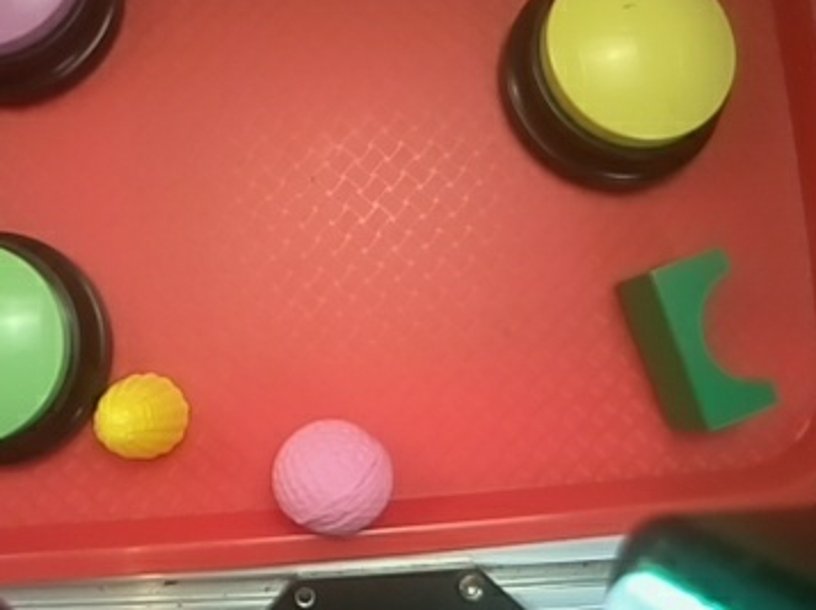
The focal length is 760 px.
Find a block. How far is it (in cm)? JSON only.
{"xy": [691, 339], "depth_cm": 27.0}
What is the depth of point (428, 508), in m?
0.285
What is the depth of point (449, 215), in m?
0.295
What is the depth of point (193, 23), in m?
0.298
